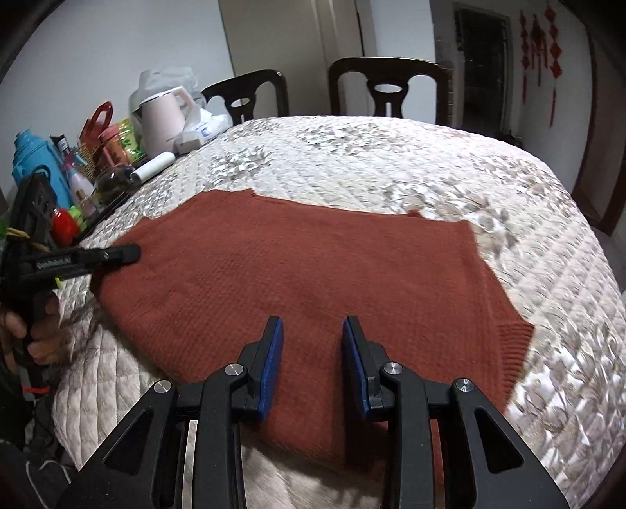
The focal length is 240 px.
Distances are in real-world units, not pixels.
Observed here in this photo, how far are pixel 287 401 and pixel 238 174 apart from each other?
1.127ft

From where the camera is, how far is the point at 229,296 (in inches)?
6.16

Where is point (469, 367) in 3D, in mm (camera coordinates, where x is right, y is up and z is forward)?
(84, -55, 98)

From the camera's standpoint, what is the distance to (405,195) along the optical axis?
24.7 cm

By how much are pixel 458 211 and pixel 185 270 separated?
0.885 ft

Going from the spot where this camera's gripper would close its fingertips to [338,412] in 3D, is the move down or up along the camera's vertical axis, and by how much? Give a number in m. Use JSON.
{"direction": "down", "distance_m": 0.035}

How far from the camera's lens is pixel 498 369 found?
90 millimetres

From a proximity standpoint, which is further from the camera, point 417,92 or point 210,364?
point 417,92

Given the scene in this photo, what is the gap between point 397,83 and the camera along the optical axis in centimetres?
57.8

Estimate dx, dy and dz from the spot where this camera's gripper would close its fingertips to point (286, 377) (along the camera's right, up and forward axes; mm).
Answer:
(-14, -22, -15)

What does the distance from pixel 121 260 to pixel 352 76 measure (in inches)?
42.31

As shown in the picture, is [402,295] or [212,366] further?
[402,295]

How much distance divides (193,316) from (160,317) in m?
0.03

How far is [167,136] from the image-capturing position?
53.1 centimetres

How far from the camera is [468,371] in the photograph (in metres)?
0.10

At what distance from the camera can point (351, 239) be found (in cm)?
19.0

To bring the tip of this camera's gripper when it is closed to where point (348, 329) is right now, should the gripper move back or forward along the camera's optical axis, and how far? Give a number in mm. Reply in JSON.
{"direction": "back", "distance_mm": 22}

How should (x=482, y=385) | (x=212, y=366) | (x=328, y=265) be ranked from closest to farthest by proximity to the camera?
(x=482, y=385) → (x=212, y=366) → (x=328, y=265)

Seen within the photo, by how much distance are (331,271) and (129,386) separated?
0.607 feet

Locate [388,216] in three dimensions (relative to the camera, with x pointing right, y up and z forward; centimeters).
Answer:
(7.1, 4.2, 21.1)

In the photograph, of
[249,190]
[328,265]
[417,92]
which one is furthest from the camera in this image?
[417,92]

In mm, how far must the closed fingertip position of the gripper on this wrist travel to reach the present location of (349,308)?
27

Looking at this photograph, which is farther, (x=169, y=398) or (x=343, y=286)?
(x=343, y=286)

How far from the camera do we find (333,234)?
0.650 ft

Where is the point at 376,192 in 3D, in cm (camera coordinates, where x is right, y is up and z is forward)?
(7.4, 7.9, 25.7)

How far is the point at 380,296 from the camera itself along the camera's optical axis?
14.4 centimetres
